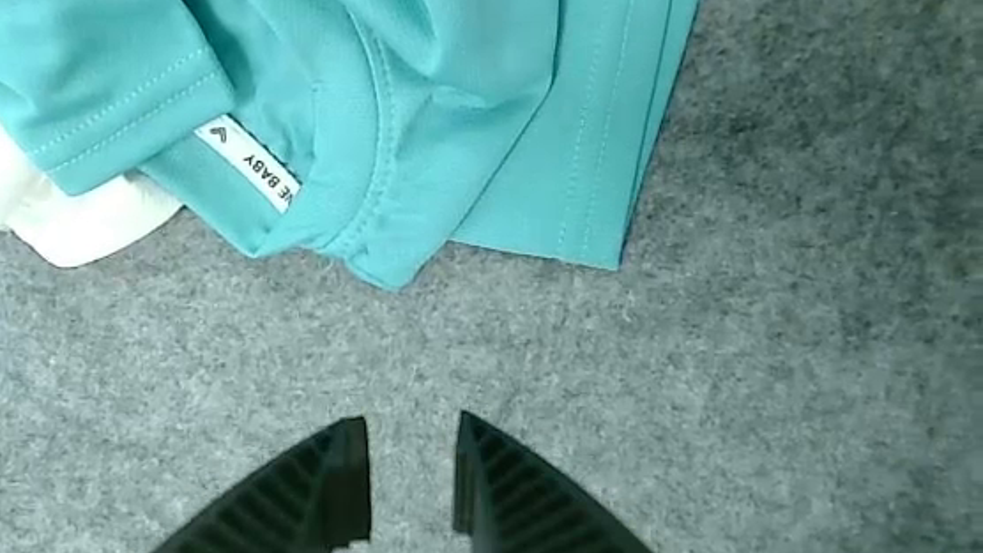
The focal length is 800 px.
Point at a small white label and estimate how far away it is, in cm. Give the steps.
Position in the image: (223, 135)
Opposite edges: (210, 122), (292, 198)
Apparent size = √((292 − 210)² + (198 − 122)²) = 112 px
Actual size ≈ 3.1 cm
Depth = focal length × actual size / apparent size = 800 × 3.1 / 112 = 22.1 cm
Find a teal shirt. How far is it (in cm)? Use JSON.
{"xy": [449, 52], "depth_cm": 19.9}
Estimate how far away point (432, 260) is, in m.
0.239
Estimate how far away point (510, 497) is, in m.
0.106
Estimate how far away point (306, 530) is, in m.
0.104
